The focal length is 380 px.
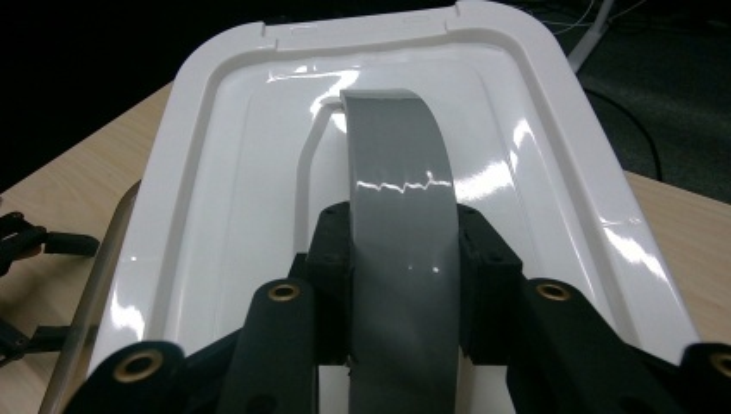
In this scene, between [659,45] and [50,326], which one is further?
[659,45]

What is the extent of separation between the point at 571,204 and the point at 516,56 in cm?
8.2

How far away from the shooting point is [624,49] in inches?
63.69

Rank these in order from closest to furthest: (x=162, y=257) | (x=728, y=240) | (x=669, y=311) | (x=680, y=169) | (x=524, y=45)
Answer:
(x=669, y=311)
(x=162, y=257)
(x=524, y=45)
(x=728, y=240)
(x=680, y=169)

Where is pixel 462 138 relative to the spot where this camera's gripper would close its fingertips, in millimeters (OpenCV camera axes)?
(30, -33, 36)

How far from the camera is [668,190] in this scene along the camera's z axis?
0.382 metres

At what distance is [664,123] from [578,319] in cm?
166.5

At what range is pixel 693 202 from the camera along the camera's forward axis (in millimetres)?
370

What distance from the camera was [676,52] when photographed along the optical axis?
1579mm

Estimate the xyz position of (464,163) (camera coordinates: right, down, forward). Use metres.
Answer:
(0.038, -0.016, 0.142)

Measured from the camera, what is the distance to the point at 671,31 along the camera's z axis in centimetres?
167.5

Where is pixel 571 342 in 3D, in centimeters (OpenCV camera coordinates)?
(3.1, 2.0, 5.5)

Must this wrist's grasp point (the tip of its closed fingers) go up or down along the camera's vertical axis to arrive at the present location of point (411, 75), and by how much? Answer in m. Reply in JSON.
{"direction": "up", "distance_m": 0.066}

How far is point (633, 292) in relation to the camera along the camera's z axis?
0.298 feet

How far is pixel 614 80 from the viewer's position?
4.897ft

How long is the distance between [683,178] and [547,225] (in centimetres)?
142.7

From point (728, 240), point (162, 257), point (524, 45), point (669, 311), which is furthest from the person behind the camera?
point (728, 240)

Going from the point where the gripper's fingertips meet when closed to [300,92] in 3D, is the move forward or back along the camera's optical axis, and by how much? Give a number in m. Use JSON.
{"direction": "forward", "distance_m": 0.060}

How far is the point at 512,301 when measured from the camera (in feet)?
0.236

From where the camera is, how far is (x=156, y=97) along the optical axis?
53.5 centimetres

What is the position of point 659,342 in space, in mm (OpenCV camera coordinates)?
(67, 31, 84)

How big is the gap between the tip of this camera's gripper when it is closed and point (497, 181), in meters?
0.045

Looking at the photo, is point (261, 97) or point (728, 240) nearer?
point (261, 97)

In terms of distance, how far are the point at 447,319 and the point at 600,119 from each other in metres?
1.570

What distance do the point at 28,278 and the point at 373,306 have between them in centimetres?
44.0
